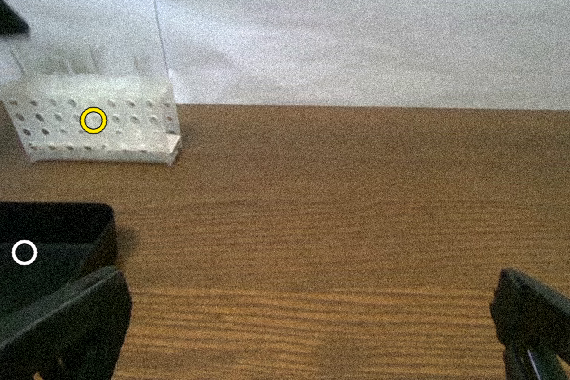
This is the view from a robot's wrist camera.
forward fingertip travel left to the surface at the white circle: 0.152 m
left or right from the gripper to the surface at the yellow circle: left
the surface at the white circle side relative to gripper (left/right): left
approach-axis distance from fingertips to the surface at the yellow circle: 0.316 m
